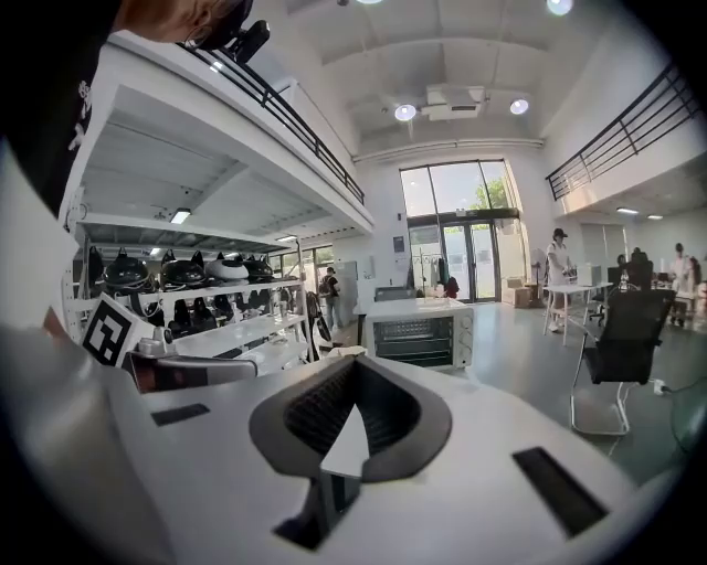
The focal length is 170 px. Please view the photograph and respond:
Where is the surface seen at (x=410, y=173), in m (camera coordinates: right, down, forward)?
(1.640, -3.140, 4.518)

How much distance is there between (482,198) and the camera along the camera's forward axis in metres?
3.875

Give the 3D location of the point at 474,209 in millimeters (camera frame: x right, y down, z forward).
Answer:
(3341, -1912, 3988)

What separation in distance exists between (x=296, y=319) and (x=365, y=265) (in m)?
3.279

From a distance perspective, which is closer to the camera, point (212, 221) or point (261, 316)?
point (261, 316)

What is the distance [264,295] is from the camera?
6.722 feet

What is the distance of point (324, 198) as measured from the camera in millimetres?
2413

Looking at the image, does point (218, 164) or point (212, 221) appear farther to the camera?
point (212, 221)

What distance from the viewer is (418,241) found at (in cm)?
455.4

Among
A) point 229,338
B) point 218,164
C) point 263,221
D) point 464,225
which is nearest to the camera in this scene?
point 229,338

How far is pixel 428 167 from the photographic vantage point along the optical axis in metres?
4.336

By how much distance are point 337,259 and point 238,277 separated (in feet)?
13.330

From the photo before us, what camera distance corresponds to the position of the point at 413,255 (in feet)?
15.048

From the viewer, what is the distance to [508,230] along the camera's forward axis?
3.660 meters

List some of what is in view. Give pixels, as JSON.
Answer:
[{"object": "oven", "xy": [418, 332]}]

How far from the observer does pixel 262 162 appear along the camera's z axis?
55.18 inches

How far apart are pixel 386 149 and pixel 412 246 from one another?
9.725 feet

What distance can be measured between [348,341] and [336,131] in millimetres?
4963
